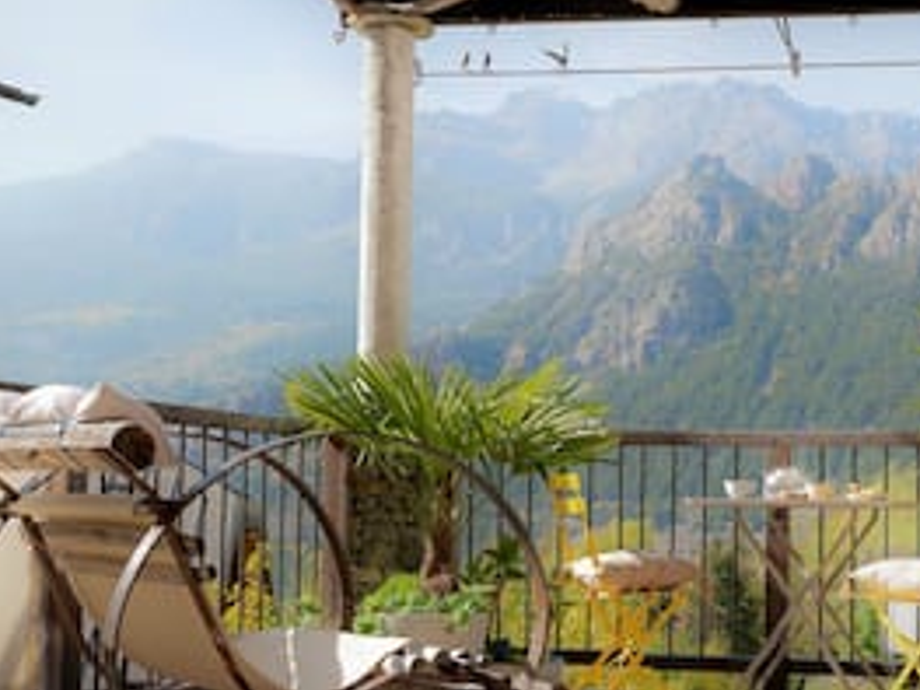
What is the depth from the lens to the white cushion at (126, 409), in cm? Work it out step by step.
Edge pixels: (78, 400), (174, 453)
True size across the line of sight ≈ 21.1 cm
Size in pixels = √((174 − 78)² + (453 − 400)²) = 110 px
Focal length ≈ 1640 px
Distance = focal length × true size ÷ size in pixels = 1640 × 21.1 ÷ 110 = 314.6 cm
